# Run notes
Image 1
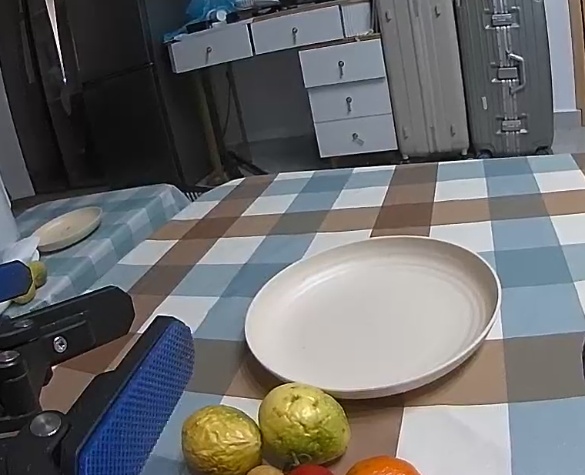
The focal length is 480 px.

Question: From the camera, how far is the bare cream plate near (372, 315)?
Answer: 379 mm

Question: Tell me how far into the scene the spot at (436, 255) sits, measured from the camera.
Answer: 408 mm

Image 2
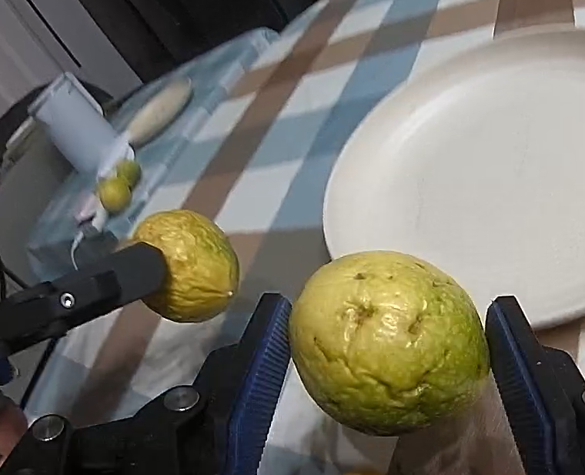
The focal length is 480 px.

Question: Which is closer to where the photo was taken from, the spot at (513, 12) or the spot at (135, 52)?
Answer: the spot at (513, 12)

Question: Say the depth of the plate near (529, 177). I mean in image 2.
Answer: 208 mm

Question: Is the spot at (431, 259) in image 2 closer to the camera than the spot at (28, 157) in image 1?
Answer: yes

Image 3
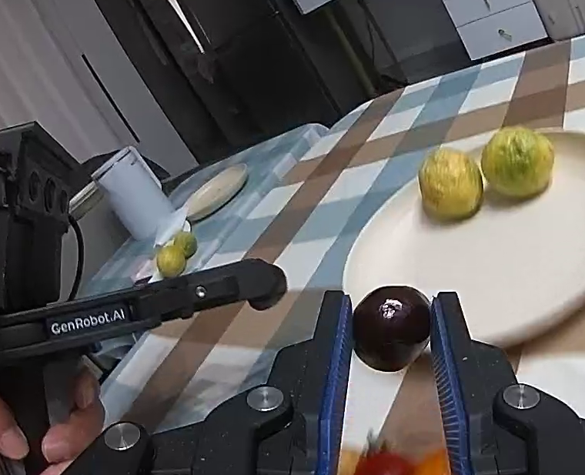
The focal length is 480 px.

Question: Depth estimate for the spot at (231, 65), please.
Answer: 2436 mm

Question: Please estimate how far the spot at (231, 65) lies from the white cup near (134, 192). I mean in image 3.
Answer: 1458 mm

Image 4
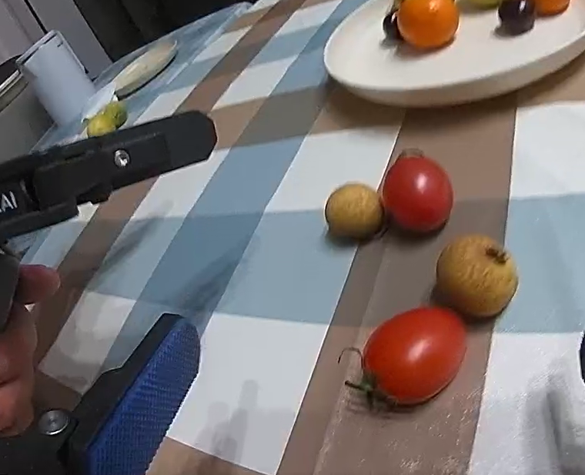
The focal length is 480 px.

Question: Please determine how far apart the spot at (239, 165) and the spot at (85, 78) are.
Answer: 1035 mm

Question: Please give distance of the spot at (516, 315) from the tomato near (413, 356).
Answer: 45 mm

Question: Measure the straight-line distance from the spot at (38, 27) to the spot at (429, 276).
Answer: 3717 mm

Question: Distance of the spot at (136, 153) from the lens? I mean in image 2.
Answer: 928 mm

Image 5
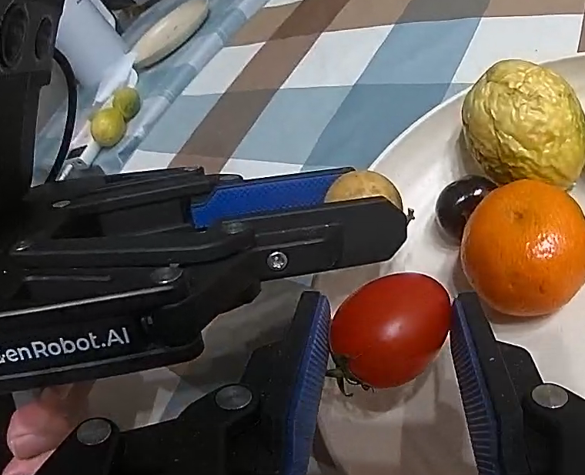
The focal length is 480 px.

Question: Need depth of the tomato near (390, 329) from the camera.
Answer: 115 mm

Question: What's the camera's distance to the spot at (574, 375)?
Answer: 124 mm

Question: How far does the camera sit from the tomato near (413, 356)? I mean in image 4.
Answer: 135 mm

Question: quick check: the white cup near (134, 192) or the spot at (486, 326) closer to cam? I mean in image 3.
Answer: the spot at (486, 326)

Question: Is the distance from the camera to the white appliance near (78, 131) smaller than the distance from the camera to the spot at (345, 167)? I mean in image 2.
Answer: no

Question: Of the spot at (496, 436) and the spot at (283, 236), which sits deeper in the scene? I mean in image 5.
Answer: the spot at (283, 236)

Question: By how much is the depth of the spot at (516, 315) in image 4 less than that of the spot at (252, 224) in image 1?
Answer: 473 mm

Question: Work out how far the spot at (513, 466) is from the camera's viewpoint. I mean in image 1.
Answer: 219 mm

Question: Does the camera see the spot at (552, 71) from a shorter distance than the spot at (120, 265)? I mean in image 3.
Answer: yes

